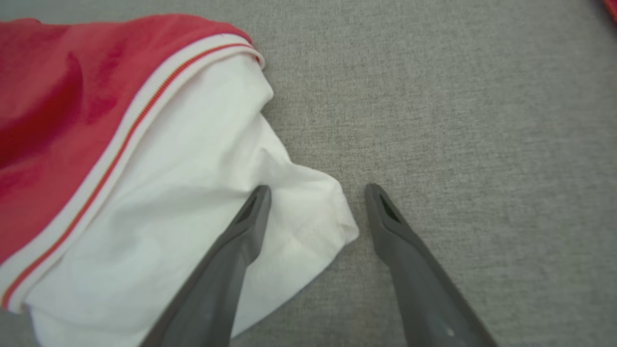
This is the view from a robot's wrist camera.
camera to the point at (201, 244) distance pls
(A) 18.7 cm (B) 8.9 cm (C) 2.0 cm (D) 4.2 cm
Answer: B
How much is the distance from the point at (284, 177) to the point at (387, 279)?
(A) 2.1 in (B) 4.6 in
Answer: A
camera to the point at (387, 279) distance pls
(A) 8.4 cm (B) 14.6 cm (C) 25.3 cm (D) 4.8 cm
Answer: A
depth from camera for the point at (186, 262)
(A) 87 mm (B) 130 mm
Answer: A
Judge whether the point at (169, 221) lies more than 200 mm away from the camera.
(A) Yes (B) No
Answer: B
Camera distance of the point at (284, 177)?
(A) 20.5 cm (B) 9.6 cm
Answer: B
